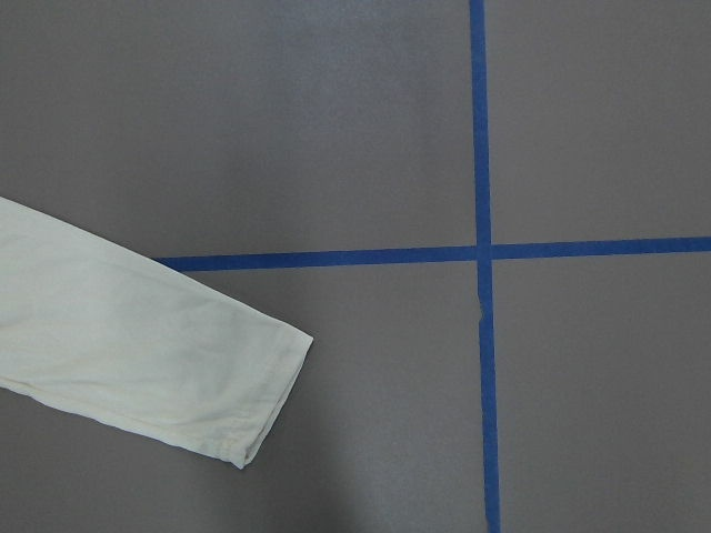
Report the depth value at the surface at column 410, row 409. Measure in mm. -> The surface at column 410, row 409 sits about 351 mm away.
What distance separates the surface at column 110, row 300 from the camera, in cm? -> I'd estimate 34.9 cm.
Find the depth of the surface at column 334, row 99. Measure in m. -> It's 0.349 m away.
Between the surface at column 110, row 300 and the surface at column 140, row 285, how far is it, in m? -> roughly 0.023 m
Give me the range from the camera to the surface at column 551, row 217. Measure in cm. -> 34.9 cm.
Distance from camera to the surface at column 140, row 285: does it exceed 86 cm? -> Nope
